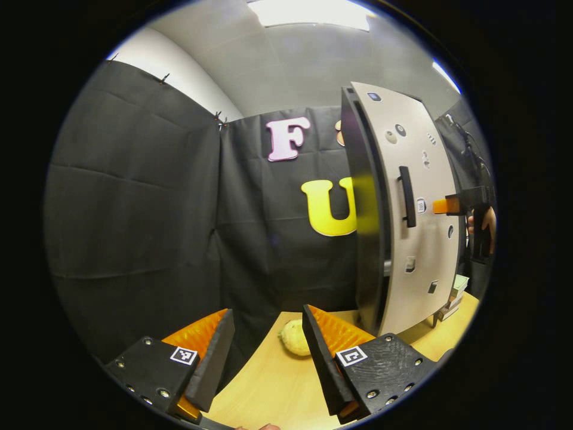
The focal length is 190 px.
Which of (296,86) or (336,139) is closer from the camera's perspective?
(336,139)

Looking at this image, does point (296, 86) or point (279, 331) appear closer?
point (279, 331)

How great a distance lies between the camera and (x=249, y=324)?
1.03 meters

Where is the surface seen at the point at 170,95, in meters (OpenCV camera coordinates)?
(-0.694, -0.866, 0.781)

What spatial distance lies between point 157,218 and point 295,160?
2.731ft

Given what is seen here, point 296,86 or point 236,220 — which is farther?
point 296,86

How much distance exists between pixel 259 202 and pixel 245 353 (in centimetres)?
127.6

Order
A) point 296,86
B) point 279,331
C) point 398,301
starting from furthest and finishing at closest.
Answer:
point 296,86, point 279,331, point 398,301

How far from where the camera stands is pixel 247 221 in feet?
3.55

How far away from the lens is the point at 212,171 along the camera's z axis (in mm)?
1190

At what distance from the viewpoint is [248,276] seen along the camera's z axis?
41.11 inches

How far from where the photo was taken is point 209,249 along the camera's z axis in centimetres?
106.9

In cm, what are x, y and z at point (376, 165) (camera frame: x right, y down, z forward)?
(25.4, -15.5, 47.2)

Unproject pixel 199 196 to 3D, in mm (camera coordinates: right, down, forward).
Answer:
(-522, -127, 1046)

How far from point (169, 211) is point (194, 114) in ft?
2.65

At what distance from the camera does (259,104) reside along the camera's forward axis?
2.60 meters

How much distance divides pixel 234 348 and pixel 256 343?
0.21 meters

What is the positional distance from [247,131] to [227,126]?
0.22 metres

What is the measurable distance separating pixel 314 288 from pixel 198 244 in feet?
2.31

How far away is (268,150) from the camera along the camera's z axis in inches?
44.49

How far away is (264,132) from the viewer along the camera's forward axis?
116.8 centimetres

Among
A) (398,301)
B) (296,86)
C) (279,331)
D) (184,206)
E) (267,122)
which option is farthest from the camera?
(296,86)

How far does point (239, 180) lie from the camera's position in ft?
3.78
